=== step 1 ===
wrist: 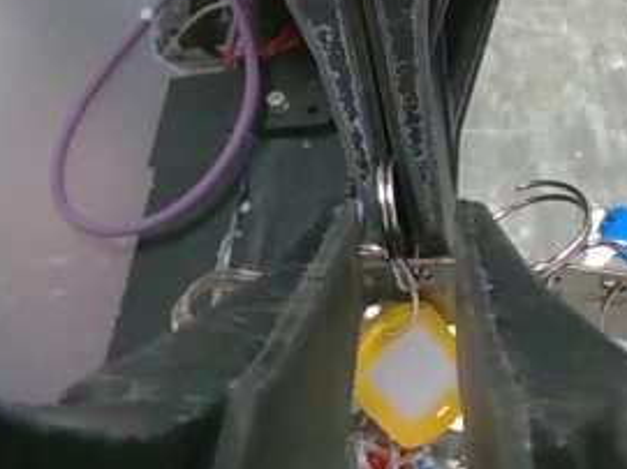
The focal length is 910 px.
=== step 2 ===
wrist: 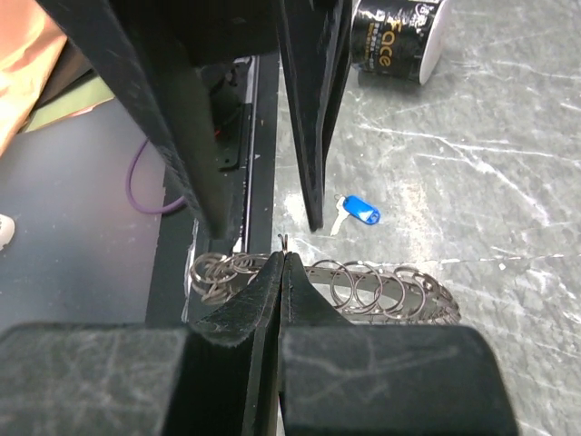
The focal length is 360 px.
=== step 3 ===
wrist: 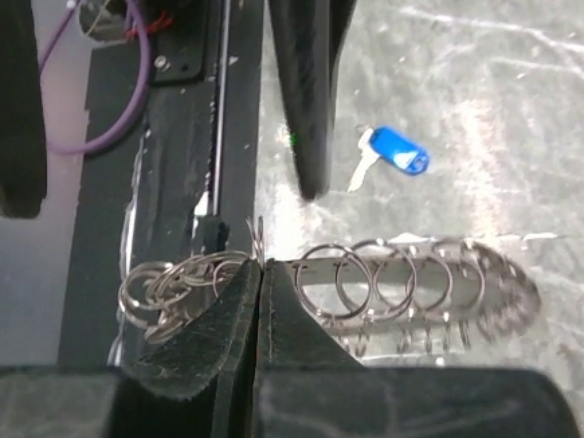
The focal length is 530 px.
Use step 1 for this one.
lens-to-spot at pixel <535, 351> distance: 8.5 cm
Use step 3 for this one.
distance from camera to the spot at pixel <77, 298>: 41.9 cm
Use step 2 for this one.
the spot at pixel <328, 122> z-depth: 15.1 cm
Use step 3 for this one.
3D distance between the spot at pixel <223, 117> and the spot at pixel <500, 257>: 24.3 cm
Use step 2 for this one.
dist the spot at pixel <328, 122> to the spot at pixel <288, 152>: 34.7 cm
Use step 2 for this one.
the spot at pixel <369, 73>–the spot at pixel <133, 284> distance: 43.8 cm
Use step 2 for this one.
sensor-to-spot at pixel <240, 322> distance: 7.9 cm
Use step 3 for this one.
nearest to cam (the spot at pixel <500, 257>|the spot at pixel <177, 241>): The spot at pixel <500, 257>
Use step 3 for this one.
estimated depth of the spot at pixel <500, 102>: 39.3 cm
